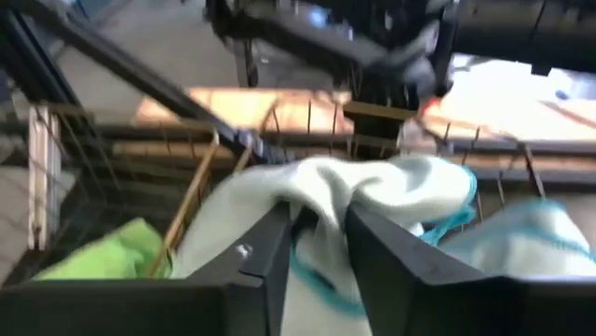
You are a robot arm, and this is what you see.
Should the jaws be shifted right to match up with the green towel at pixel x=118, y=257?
nope
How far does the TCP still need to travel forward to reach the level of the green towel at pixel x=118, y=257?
11.7 cm
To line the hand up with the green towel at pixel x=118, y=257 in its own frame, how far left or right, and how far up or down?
left 16.2 cm, then down 10.6 cm
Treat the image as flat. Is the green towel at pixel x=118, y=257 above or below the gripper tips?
below
